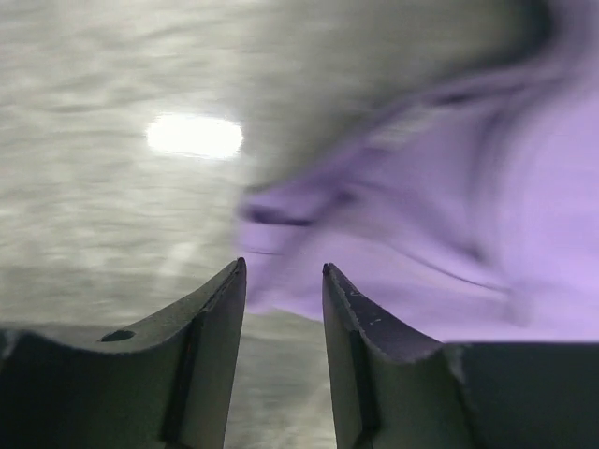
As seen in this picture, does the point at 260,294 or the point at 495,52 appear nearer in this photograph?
the point at 495,52

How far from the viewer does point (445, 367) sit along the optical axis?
34 mm

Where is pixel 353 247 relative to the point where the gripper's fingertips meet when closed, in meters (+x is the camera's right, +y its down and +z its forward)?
(0.036, -0.007, 0.049)

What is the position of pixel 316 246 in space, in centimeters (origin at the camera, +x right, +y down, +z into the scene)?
(1.0, 1.1, 19.9)

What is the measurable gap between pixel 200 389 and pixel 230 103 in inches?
4.63

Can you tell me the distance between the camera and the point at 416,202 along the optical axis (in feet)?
0.61

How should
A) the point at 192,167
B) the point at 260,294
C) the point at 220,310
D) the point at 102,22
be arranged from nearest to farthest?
the point at 220,310 < the point at 102,22 < the point at 192,167 < the point at 260,294

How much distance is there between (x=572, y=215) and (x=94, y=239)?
0.26m

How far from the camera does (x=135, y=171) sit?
0.18 m

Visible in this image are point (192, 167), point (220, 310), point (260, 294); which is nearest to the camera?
point (220, 310)

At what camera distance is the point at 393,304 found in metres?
0.23

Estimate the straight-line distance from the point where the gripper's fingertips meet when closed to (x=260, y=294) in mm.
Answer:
78

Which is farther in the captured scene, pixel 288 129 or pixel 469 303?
pixel 469 303

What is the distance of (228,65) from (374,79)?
0.199 ft

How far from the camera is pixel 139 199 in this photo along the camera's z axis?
185 mm

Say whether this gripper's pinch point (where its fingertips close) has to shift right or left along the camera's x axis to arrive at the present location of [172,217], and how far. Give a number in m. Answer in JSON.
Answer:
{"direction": "left", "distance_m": 0.060}

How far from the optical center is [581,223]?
193 mm

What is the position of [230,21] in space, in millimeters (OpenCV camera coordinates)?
(-26, -80, 140)

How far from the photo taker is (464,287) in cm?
21.8

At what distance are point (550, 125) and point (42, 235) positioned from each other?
0.26 meters

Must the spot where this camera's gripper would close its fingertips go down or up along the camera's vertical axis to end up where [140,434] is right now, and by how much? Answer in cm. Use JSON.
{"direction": "down", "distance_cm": 1.7}

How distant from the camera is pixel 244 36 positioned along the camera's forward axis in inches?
5.65

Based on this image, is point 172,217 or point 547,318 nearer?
point 172,217

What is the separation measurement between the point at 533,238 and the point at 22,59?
0.842 feet

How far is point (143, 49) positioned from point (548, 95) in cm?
17.1

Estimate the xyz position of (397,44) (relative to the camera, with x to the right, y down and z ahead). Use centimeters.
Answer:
(3.9, -7.3, 14.5)

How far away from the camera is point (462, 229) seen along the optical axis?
0.634 ft
